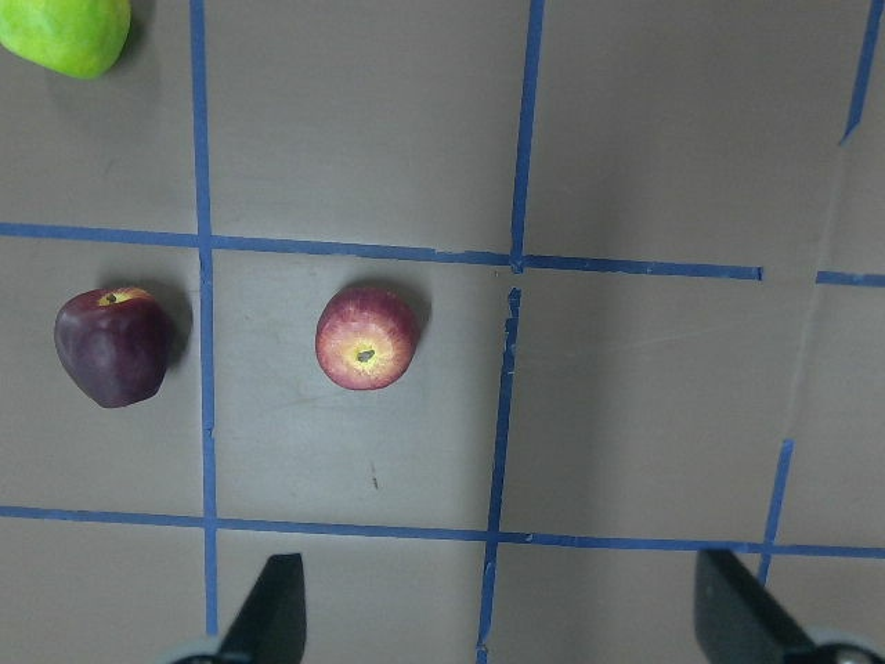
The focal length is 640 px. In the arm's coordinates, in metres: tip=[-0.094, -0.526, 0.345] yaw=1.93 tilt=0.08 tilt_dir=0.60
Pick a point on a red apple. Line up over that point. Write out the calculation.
Red apple: at (112, 331)
Spot straight below the gripper: (456, 322)
Gap right in the picture ≈ -0.239 m
Gap up in the picture ≈ 0.010 m
Picture right, in the arm's axes = (cos(yaw), sin(yaw)) = (cos(1.93), sin(1.93)) = (-0.352, 0.936)
Picture up, in the arm's axes = (-sin(yaw), cos(yaw)) = (-0.936, -0.352)
Move = gap right · picture right + gap up · picture up = -0.239 · (-0.352, 0.936) + 0.010 · (-0.936, -0.352) = (0.075, -0.227) m
New position = tip + move = (-0.094, -0.526) + (0.075, -0.227) = (-0.019, -0.753) m
Distance to move = √(0.075² + (-0.227)²) = 0.239 m
Lined up already (within 0.02 m)? 0.239 ≥ 0.02, so no
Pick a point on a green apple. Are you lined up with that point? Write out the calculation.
Green apple: at (75, 38)
Spot straight below the gripper: (456, 322)
Gap right in the picture ≈ -0.236 m
Gap up in the picture ≈ 0.197 m
Picture right, in the arm's axes = (cos(yaw), sin(yaw)) = (cos(1.93), sin(1.93)) = (-0.352, 0.936)
Picture up, in the arm's axes = (-sin(yaw), cos(yaw)) = (-0.936, -0.352)
Move = gap right · picture right + gap up · picture up = -0.236 · (-0.352, 0.936) + 0.197 · (-0.936, -0.352) = (-0.101, -0.290) m
New position = tip + move = (-0.094, -0.526) + (-0.101, -0.290) = (-0.195, -0.816) m
Distance to move = √((-0.101)² + (-0.290)²) = 0.307 m
Lined up (within 0.02 m)? 0.307 ≥ 0.02, so no
